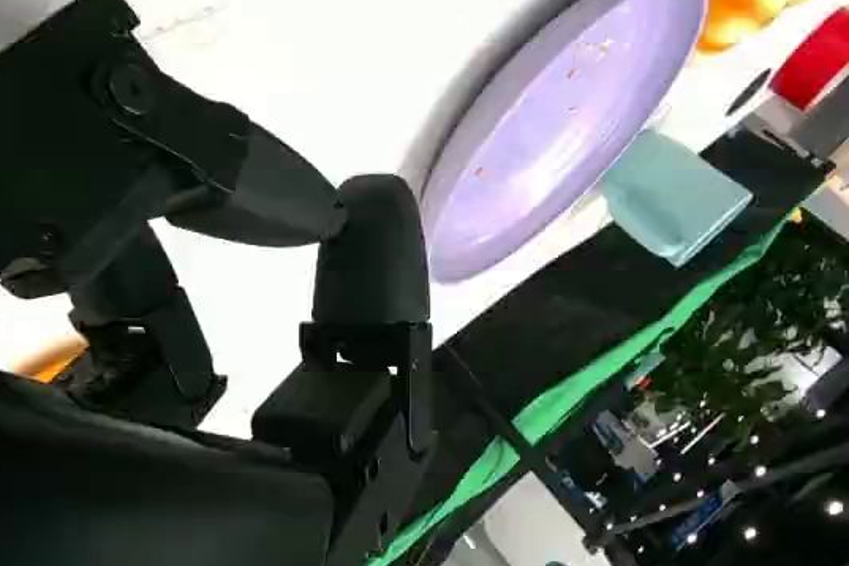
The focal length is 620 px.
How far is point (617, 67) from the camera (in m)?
0.346
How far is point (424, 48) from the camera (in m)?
0.228
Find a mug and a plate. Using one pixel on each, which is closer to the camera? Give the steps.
Mug: pixel (674, 201), depth: about 47.5 cm
Plate: pixel (565, 116), depth: about 35.8 cm
Comparison: 35.8 < 47.5
Closer to the camera: plate
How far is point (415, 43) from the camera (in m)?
0.223
